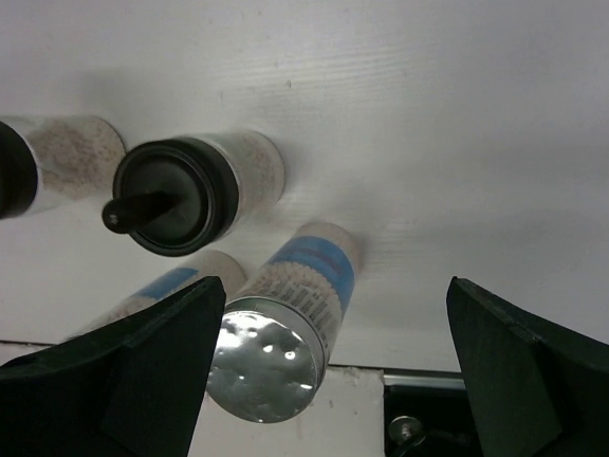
How far forward along the gripper's axis does the bluish label at (316,253) sit relative to the gripper's fingertips? In m, please. 0.070m
On which side, left or right, of the fingers is the silver-capped jar at (280,324)? Left
What lateral offset separates the bluish label at (316,253) from the gripper's fingertips? In m, please. Left by 0.010m
